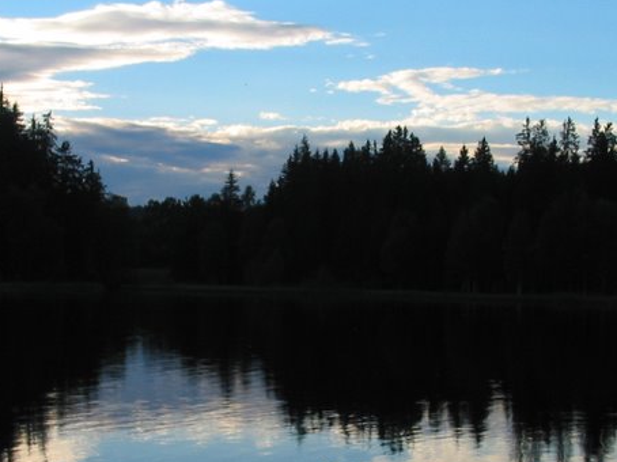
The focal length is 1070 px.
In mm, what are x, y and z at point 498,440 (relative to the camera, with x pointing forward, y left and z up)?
(25051, -4472, -4990)

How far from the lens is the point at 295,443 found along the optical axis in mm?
24068

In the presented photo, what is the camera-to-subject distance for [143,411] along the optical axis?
1149 inches

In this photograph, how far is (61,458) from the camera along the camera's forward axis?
21.4m

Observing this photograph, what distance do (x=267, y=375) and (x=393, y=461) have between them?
17.0 metres

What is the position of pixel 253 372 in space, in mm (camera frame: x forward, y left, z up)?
(39584, 2065, -5363)

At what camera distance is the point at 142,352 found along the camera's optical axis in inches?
1907

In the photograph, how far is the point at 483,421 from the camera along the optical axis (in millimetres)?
28198

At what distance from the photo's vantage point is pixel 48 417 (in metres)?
27.0

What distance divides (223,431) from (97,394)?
7933 millimetres

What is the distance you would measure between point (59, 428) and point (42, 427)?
414mm

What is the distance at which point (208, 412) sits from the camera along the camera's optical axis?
95.7 feet

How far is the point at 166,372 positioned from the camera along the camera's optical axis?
39.4 m

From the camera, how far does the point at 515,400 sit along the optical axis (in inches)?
1290

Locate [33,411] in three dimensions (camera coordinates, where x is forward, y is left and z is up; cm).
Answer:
(2808, 738, -485)
